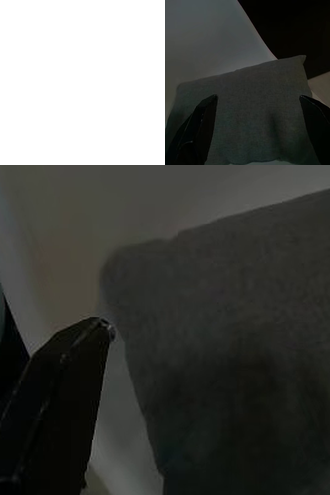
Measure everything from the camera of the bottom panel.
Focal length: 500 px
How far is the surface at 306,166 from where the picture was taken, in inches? 16.6 inches
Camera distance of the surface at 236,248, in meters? 0.327 meters
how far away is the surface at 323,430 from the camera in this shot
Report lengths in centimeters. 27.3 centimeters
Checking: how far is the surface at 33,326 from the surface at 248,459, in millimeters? 154 millimeters
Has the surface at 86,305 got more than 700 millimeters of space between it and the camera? no
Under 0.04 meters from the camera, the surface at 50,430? no
